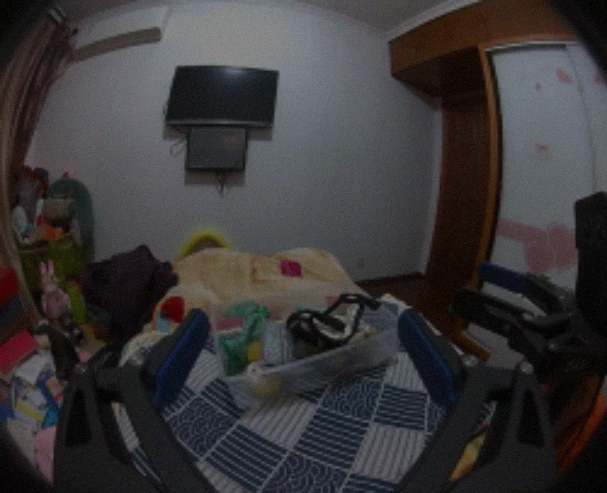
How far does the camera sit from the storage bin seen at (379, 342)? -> 293 mm.
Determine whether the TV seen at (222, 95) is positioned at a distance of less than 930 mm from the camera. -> No.
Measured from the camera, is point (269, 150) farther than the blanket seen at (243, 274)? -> Yes.
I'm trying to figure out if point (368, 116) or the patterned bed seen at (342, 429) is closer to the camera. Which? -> The patterned bed seen at (342, 429).
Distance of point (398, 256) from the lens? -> 2247 mm.
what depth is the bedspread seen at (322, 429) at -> 217 mm.
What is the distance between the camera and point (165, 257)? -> 1461 mm.
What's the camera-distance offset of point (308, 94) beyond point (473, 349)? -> 403 mm.
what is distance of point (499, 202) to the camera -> 1014 mm.
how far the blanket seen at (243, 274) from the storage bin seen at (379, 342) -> 617 mm.
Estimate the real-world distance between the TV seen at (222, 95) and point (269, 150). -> 530 mm.
